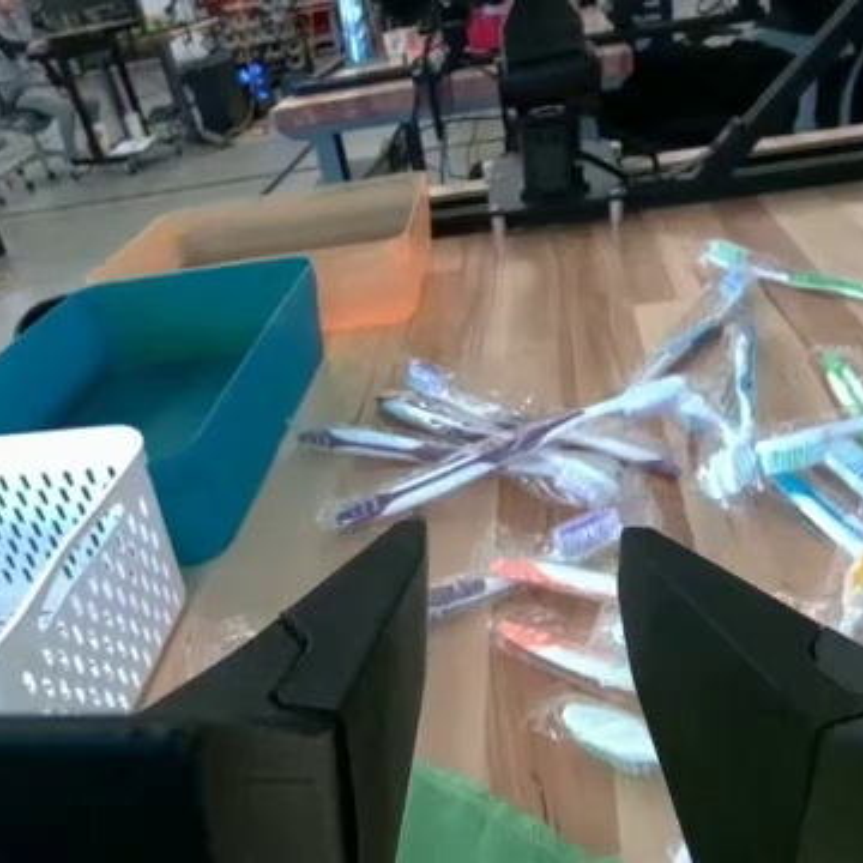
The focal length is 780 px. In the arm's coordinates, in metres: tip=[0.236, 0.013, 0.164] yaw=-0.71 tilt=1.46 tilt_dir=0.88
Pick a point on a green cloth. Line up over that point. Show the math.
Green cloth: at (463, 828)
Going straight down, the gripper lands: below the image
Error right in the image ≈ -0.033 m
Error up in the image ≈ 0.076 m
Image right, in the arm's axes = (cos(yaw), sin(yaw)) = (cos(-0.71), sin(-0.71)) = (0.758, -0.652)
Image up, in the arm's axes = (-sin(yaw), cos(yaw)) = (0.652, 0.758)
Move = error right × image right + error up × image up = -0.033 × (0.758, -0.652) + 0.076 × (0.652, 0.758) = (0.025, 0.079) m
Target = tip + move = (0.236, 0.013) + (0.025, 0.079) = (0.261, 0.092) m
Distance to move = √(0.025² + 0.079²) = 0.083 m
Lined up to begin with (within 0.02 m)? 0.083 ≥ 0.02, so no
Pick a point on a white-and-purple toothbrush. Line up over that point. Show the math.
White-and-purple toothbrush: at (646, 399)
Going straight down, the gripper lands: below the image
Error right in the image ≈ 0.072 m
Error up in the image ≈ 0.283 m
Image right, in the arm's axes = (cos(yaw), sin(yaw)) = (cos(-0.71), sin(-0.71)) = (0.758, -0.652)
Image up, in the arm's axes = (-sin(yaw), cos(yaw)) = (0.652, 0.758)
Move = error right × image right + error up × image up = 0.072 × (0.758, -0.652) + 0.283 × (0.652, 0.758) = (0.239, 0.168) m
Target = tip + move = (0.236, 0.013) + (0.239, 0.168) = (0.475, 0.181) m
Distance to move = √(0.239² + 0.168²) = 0.292 m
Lined up to begin with (within 0.02 m)? 0.292 ≥ 0.02, so no
